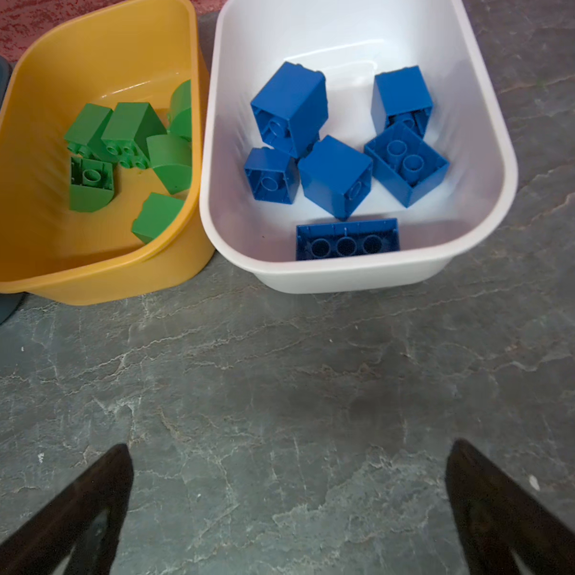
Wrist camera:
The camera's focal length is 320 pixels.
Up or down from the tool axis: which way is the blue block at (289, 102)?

Go up.

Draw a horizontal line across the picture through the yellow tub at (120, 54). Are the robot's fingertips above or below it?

In the picture, the robot's fingertips are below the yellow tub at (120, 54).

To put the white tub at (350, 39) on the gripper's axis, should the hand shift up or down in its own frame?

Shift up.

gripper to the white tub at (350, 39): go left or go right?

Confirmed: right.

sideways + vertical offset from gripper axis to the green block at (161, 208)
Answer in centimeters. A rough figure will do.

Go 8 centimeters left and 3 centimeters up.

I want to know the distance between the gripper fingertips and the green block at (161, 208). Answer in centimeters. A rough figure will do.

19 centimeters.

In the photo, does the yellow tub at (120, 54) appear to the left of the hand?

Yep

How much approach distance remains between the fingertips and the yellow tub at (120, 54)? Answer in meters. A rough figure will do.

0.30 meters along the approach axis.

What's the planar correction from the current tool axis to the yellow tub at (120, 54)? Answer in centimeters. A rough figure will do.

You'd move 15 centimeters left and 13 centimeters up.

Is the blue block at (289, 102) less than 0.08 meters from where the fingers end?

Nope

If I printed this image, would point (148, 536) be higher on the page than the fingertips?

Nope.

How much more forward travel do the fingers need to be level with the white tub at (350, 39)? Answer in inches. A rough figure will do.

That'd be 11 inches.

